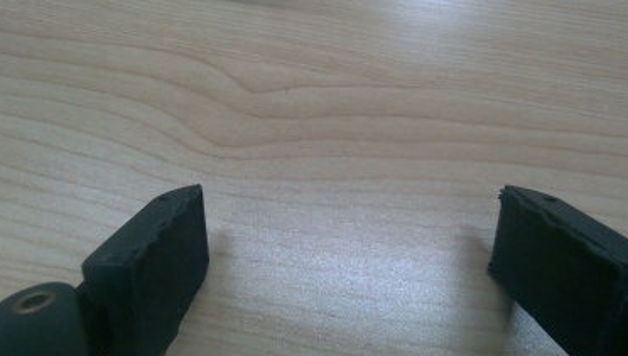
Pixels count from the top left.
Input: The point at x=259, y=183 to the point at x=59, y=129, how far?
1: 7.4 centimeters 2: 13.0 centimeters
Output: 1
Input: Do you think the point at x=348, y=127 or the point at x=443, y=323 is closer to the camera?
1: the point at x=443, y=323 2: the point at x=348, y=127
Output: 1
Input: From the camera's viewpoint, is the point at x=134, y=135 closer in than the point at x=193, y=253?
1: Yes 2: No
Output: 2
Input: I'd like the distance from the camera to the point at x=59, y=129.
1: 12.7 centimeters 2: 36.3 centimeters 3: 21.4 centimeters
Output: 1
